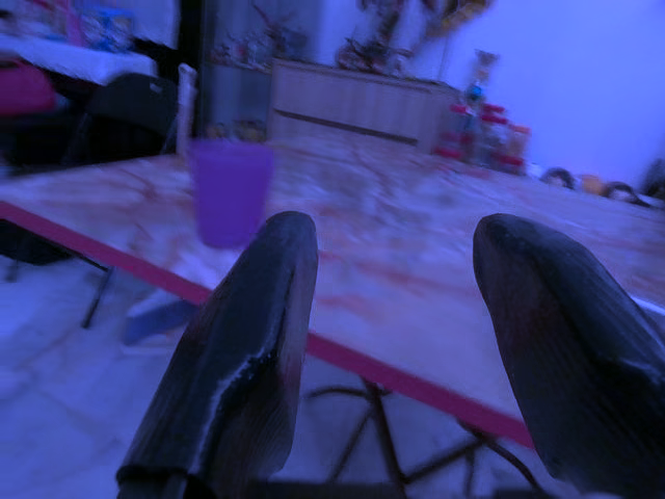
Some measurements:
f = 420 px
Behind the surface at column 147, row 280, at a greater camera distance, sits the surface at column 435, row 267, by three inches.
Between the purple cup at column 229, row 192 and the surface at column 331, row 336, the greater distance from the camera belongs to the purple cup at column 229, row 192.
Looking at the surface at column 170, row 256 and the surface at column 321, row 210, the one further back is the surface at column 321, row 210.
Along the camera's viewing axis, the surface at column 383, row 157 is thirty-six inches out.
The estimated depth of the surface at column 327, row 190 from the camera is twenty-three inches.
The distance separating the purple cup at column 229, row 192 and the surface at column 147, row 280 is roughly four inches.
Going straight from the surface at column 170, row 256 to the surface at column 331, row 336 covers six inches.
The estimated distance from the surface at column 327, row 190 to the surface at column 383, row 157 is fourteen inches.
